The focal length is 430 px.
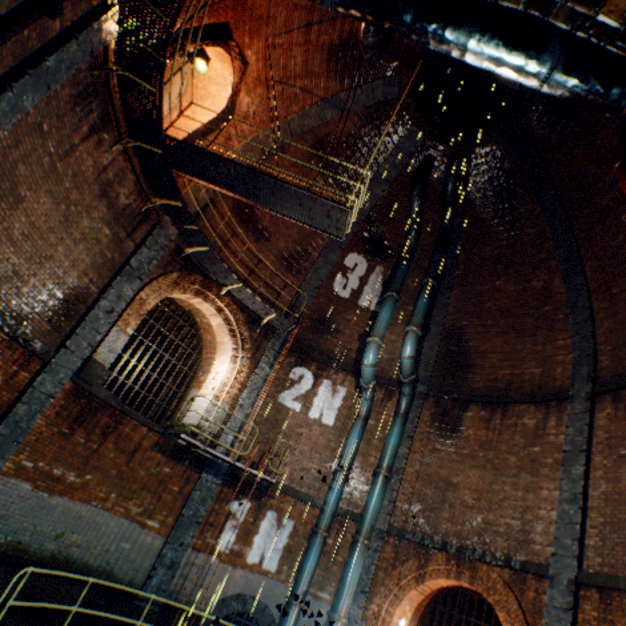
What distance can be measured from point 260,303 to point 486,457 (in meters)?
9.01

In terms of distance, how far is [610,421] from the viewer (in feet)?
34.3

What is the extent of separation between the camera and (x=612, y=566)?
330 inches

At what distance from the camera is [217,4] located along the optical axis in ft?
36.3

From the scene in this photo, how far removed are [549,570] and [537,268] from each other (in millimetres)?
9613

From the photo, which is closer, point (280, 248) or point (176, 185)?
point (176, 185)

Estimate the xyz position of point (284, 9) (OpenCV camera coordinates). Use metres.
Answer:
(-0.70, -7.96, 12.28)

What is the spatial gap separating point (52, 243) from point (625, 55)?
10.9 metres

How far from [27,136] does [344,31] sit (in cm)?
946

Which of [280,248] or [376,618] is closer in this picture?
[376,618]

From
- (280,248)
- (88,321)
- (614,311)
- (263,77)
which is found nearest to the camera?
(88,321)

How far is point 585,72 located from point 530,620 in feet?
36.8

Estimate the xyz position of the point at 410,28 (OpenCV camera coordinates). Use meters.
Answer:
(0.87, -2.45, 3.94)

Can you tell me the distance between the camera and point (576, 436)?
1089 centimetres

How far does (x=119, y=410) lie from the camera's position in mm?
12049

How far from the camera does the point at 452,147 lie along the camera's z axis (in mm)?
15605

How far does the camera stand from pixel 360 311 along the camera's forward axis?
17191 mm

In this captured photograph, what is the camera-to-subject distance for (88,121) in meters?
9.75

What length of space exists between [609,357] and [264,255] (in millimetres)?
11710

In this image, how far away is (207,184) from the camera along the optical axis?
11.2 metres

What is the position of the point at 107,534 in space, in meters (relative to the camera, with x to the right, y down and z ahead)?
(-5.53, 6.03, 11.34)

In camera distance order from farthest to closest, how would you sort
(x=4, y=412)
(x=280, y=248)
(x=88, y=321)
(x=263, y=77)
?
(x=280, y=248), (x=263, y=77), (x=88, y=321), (x=4, y=412)

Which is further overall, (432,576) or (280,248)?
(280,248)
